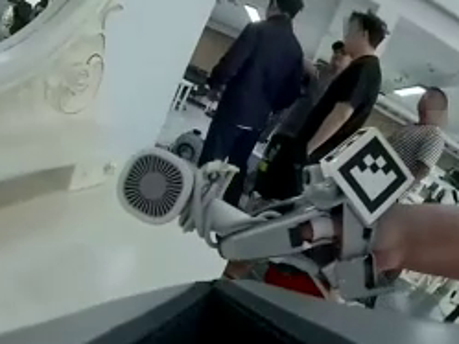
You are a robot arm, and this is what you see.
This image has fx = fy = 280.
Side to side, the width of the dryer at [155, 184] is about 7.0 cm.
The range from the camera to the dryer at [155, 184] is 26.9 cm.
